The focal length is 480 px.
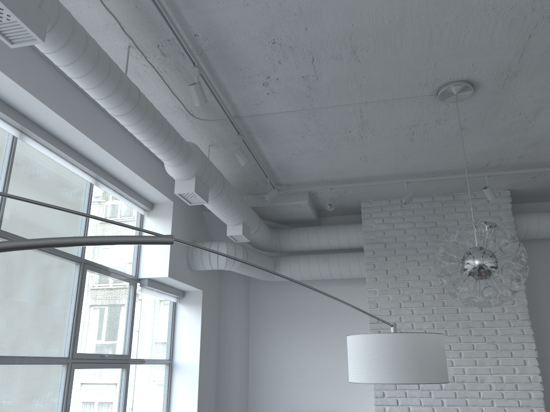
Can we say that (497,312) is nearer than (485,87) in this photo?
No

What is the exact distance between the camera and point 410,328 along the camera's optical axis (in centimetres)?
516

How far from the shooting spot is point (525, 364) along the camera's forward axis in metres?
4.83

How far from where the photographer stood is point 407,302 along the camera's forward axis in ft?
17.2

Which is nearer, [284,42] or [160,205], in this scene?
[284,42]

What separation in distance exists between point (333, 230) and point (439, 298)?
1434 mm

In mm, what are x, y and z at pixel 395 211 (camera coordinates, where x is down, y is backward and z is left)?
(60, -5602, -1412)

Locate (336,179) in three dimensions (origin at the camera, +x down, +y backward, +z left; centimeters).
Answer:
(-28, -510, -66)

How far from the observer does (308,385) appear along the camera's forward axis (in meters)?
5.78

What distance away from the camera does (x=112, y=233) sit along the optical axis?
119ft

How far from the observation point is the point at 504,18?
2.73 metres

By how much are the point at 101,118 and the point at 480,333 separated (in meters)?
4.25

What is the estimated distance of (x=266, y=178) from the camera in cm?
483

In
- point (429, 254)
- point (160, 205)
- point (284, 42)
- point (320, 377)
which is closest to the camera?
point (284, 42)

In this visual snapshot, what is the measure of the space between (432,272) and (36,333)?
19098 mm

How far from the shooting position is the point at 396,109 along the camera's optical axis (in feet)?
12.2

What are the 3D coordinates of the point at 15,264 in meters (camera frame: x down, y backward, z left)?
(2.27, -18.55, 10.09)

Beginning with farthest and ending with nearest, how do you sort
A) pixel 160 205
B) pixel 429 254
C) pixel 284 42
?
pixel 429 254
pixel 160 205
pixel 284 42

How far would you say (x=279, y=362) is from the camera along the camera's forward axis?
5.93 m

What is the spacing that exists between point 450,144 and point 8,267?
1872cm

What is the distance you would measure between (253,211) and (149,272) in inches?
49.1

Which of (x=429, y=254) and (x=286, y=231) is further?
(x=286, y=231)

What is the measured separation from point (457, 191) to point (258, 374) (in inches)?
129
